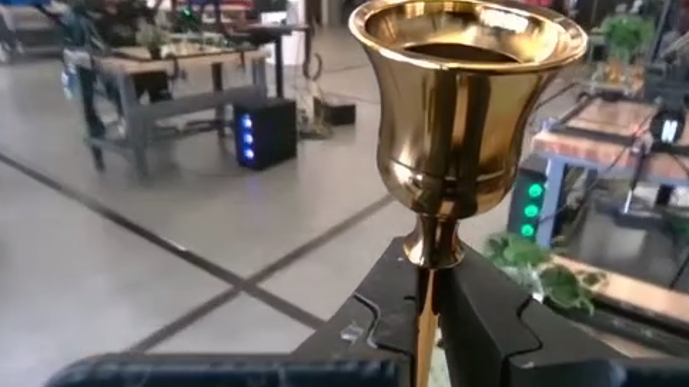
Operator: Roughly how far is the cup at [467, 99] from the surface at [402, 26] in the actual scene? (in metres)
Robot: 0.03 m
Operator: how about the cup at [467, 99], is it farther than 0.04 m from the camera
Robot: yes
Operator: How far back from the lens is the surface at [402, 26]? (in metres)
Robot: 0.09 m
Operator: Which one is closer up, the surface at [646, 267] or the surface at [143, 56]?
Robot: the surface at [646, 267]
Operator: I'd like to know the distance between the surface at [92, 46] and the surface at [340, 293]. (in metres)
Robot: 2.24 m
